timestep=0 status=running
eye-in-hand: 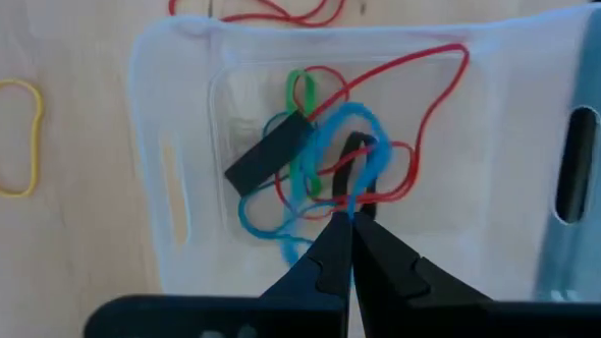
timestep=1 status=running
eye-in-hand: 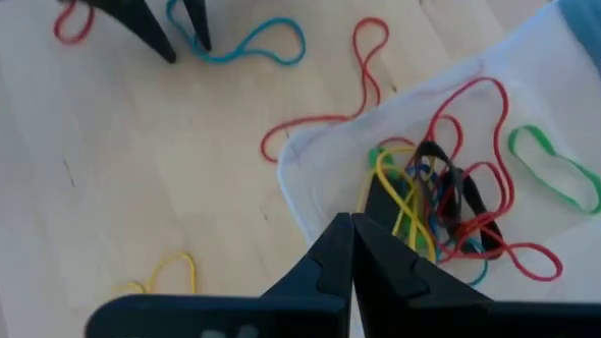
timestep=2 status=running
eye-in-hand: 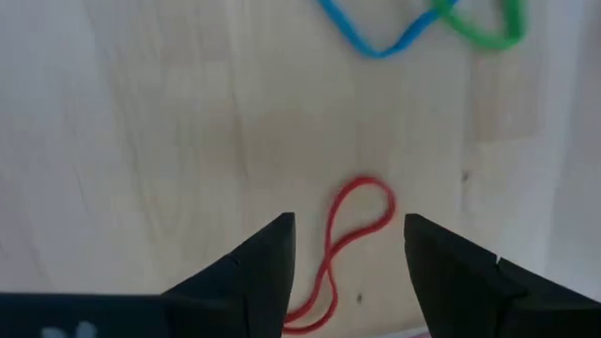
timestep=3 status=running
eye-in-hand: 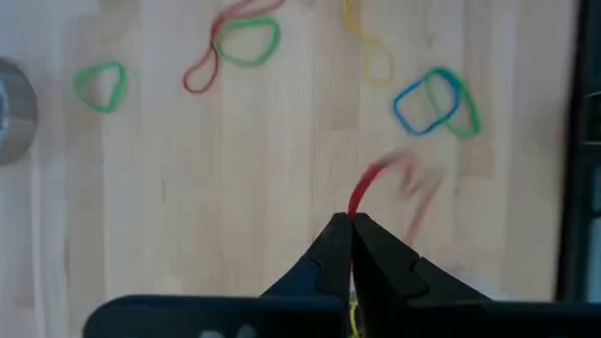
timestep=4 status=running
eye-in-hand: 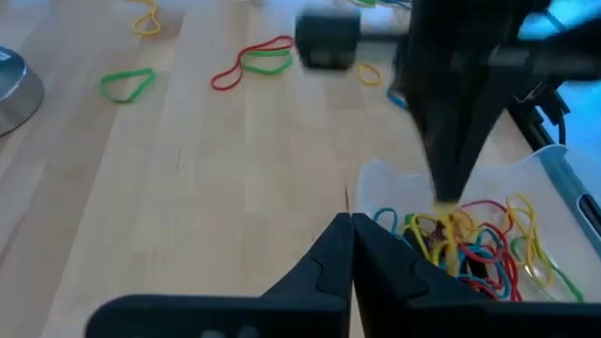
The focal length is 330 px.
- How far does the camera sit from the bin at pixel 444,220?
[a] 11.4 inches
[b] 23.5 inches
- a
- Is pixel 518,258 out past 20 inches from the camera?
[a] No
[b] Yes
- a
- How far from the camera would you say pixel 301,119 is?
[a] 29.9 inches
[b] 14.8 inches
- b
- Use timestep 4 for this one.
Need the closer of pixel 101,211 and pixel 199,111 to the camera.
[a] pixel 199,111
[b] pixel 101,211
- b
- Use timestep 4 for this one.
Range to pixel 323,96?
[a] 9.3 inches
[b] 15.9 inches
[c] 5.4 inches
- b
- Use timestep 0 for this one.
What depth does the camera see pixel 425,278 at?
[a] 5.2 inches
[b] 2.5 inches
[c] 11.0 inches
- b
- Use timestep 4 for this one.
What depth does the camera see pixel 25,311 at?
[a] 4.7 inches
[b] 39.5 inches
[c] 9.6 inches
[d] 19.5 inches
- c
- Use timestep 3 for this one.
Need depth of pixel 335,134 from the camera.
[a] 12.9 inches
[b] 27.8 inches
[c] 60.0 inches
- a
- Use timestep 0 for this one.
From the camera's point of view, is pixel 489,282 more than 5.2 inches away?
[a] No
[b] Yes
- b
